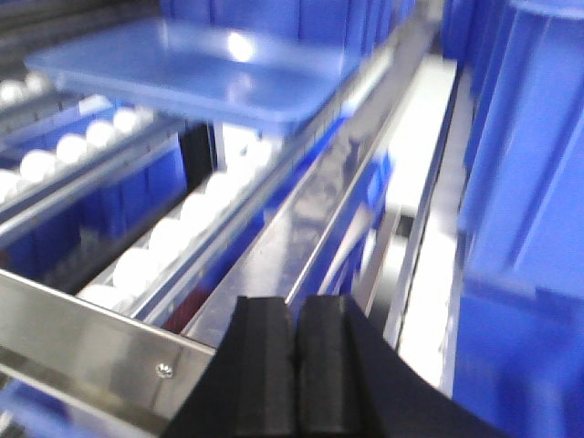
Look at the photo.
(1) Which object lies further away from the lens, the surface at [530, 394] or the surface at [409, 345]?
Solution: the surface at [530, 394]
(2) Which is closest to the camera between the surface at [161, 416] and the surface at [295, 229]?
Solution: the surface at [161, 416]
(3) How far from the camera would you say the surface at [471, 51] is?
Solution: 699 millimeters
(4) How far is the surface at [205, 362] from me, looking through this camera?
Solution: 218 millimeters
